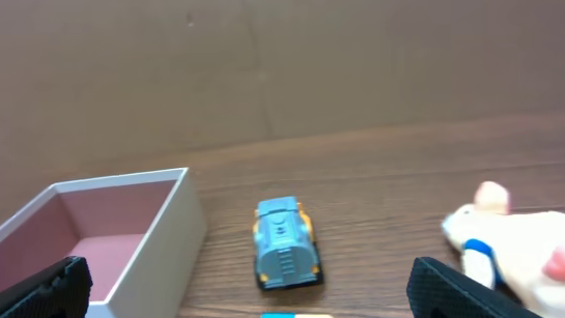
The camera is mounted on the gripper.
- My fingers vs the grey-and-yellow toy truck: how far apart, left to right? Answer in mm. Roughly is fine.
- right by 35 millimeters
- In order to align with the white duck plush, should the arm translate left or right?
- right
- How far in front of the tool tip does the white duck plush sit along the tool axis, ignoring sideways offset? Answer in mm. Roughly is fine.
- ~122 millimeters
- Forward distance along the gripper's pointing direction, fingertips to the grey-and-yellow toy truck? Answer in mm. Roughly is fine.
- ~150 millimeters
